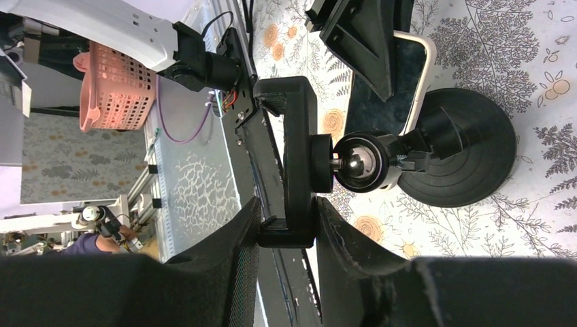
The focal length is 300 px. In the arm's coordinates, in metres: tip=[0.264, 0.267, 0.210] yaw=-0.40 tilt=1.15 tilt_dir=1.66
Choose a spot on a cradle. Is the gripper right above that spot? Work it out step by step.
Cradle: pixel (292, 102)
Spot straight below the gripper: (439, 194)
Error right in the picture ≈ 0.022 m (measured in the arm's xy plane; from this camera angle, the point appears left of the landing spot)
Error up in the picture ≈ 0.044 m
Picture right, in the arm's axes = (cos(yaw), sin(yaw)) = (cos(-0.40), sin(-0.40)) = (0.921, -0.389)
Picture up, in the arm's axes = (-sin(yaw), cos(yaw)) = (0.389, 0.921)
Move = error right × picture right + error up × picture up = 0.022 × (0.921, -0.389) + 0.044 × (0.389, 0.921) = (0.037, 0.032) m
New position = tip + move = (0.264, 0.267) + (0.037, 0.032) = (0.301, 0.299) m
Length of the move = √(0.037² + 0.032²) = 0.049 m
Lined up (within 0.02 m)? 0.049 ≥ 0.02, so no
